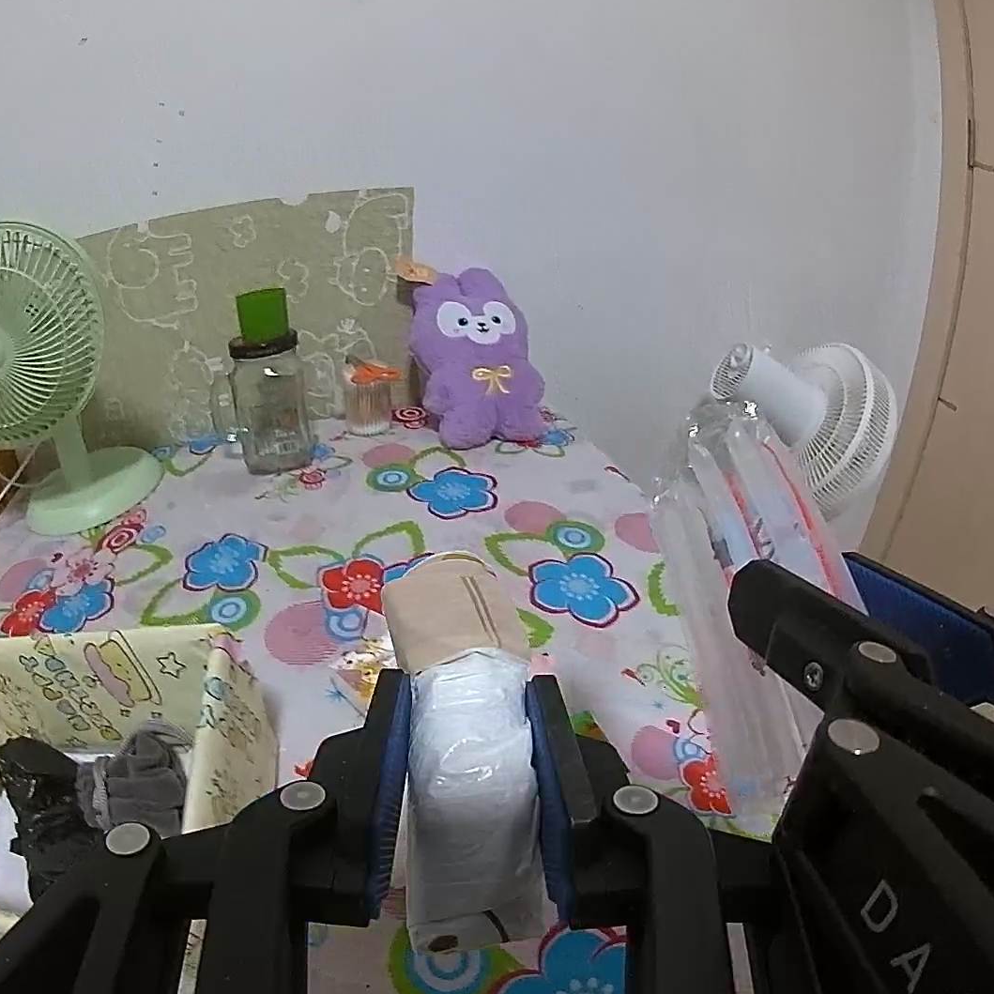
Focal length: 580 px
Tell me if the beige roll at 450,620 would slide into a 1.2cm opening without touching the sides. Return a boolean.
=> False
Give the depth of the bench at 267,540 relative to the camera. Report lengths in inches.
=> 18.8in
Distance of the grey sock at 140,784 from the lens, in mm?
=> 229mm
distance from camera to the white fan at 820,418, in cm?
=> 67.9cm
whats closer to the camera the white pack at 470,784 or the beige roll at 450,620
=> The white pack
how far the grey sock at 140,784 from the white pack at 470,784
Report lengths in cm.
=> 21.8cm
